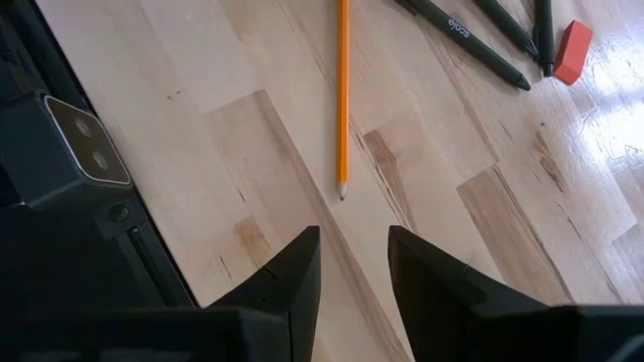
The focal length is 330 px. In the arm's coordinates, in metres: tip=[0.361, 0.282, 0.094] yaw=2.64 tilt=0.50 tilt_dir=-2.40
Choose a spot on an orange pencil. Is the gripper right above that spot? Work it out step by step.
Orange pencil: at (343, 61)
Going straight down, the gripper lands at: (318, 227)
Gap right in the picture ≈ 0.016 m
Gap up in the picture ≈ 0.109 m
Picture right, in the arm's axes = (cos(yaw), sin(yaw)) = (cos(2.64), sin(2.64)) = (-0.877, 0.481)
Picture up, in the arm's axes = (-sin(yaw), cos(yaw)) = (-0.481, -0.877)
Move = gap right × picture right + gap up × picture up = 0.016 × (-0.877, 0.481) + 0.109 × (-0.481, -0.877) = (-0.066, -0.088) m
New position = tip + move = (0.361, 0.282) + (-0.066, -0.088) = (0.295, 0.194) m
Length of the move = √((-0.066)² + (-0.088)²) = 0.110 m
Lined up (within 0.02 m)? 0.110 ≥ 0.02, so no
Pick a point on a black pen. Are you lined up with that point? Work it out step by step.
Black pen: at (459, 34)
Going straight down, the gripper lands at: (318, 227)
Gap right in the picture ≈ 0.100 m
Gap up in the picture ≈ 0.136 m
Picture right, in the arm's axes = (cos(yaw), sin(yaw)) = (cos(2.64), sin(2.64)) = (-0.877, 0.481)
Picture up, in the arm's axes = (-sin(yaw), cos(yaw)) = (-0.481, -0.877)
Move = gap right × picture right + gap up × picture up = 0.100 × (-0.877, 0.481) + 0.136 × (-0.481, -0.877) = (-0.153, -0.071) m
New position = tip + move = (0.361, 0.282) + (-0.153, -0.071) = (0.208, 0.211) m
Length of the move = √((-0.153)² + (-0.071)²) = 0.169 m
Lined up (within 0.02 m)? 0.169 ≥ 0.02, so no
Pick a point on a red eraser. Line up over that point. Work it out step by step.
Red eraser: at (578, 35)
Going straight down, the gripper lands at: (318, 227)
Gap right in the picture ≈ 0.209 m
Gap up in the picture ≈ 0.151 m
Picture right, in the arm's axes = (cos(yaw), sin(yaw)) = (cos(2.64), sin(2.64)) = (-0.877, 0.481)
Picture up, in the arm's axes = (-sin(yaw), cos(yaw)) = (-0.481, -0.877)
Move = gap right × picture right + gap up × picture up = 0.209 × (-0.877, 0.481) + 0.151 × (-0.481, -0.877) = (-0.256, -0.032) m
New position = tip + move = (0.361, 0.282) + (-0.256, -0.032) = (0.105, 0.250) m
Length of the move = √((-0.256)² + (-0.032)²) = 0.258 m
Lined up before the move (within 0.02 m)? 0.258 ≥ 0.02, so no
